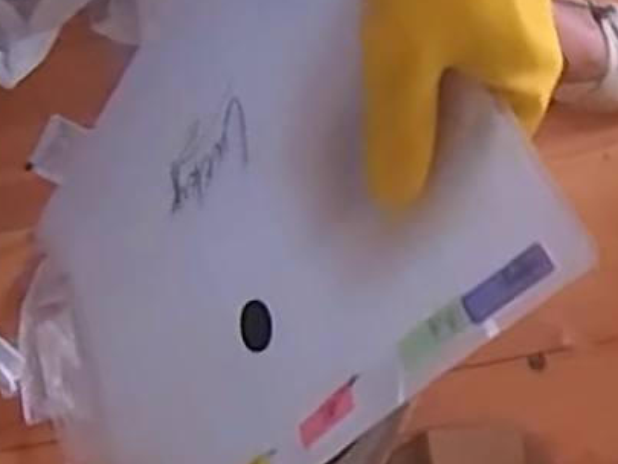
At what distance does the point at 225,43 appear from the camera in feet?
1.586

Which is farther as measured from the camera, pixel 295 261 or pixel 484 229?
pixel 295 261

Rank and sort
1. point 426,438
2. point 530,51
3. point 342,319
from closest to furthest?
point 530,51
point 342,319
point 426,438

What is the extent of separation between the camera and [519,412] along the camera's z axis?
75.7cm

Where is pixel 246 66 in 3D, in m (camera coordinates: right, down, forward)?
(-0.029, -0.078, 0.469)

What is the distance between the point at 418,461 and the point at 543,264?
1.349 feet

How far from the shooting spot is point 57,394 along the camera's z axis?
2.397ft

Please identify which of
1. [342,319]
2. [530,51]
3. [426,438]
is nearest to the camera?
[530,51]

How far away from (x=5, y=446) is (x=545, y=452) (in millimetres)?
388

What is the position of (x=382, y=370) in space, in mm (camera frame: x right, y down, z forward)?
(28, 54, 408)

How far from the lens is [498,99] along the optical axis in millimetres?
363

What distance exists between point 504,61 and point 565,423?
469 millimetres

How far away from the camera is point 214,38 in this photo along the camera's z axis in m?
0.497

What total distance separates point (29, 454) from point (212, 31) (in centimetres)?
38.0

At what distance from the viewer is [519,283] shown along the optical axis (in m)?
0.356

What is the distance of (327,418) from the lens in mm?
424

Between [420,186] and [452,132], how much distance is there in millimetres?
24

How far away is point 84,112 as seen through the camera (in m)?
0.782

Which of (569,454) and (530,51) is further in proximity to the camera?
(569,454)

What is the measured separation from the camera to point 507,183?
360 millimetres

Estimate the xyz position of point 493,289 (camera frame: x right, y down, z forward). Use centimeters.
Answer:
(6.4, 2.0, 36.4)

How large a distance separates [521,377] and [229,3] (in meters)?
0.405

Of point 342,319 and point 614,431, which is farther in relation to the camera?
point 614,431
